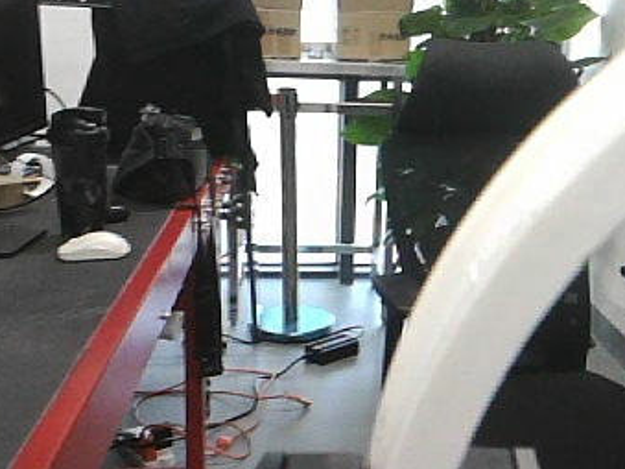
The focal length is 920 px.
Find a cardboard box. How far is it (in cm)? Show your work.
Pixel: (371, 0)
Edges: (340, 17), (399, 17)
Apparent span = 399 - 340 = 59 px
Physical span: about 19.1 cm
Depth = focal length * physical span / apparent span = 920 * 19.1 / 59 = 297.8 cm
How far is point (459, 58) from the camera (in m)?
1.857
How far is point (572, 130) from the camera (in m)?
0.080
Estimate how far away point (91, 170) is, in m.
1.471
